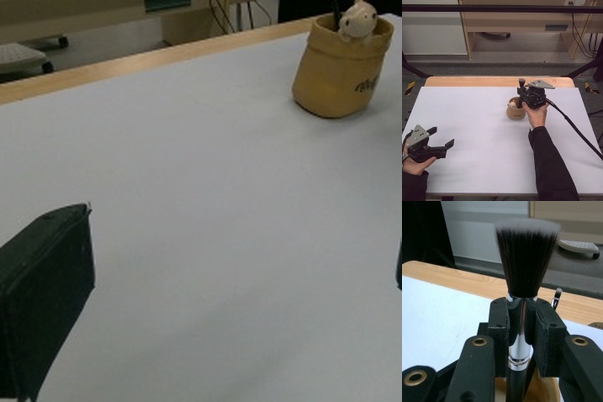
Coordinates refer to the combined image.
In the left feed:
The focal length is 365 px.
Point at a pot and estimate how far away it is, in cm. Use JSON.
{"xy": [342, 69], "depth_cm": 32.4}
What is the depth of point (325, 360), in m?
0.184
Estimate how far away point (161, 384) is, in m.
0.174
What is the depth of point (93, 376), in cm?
17.5
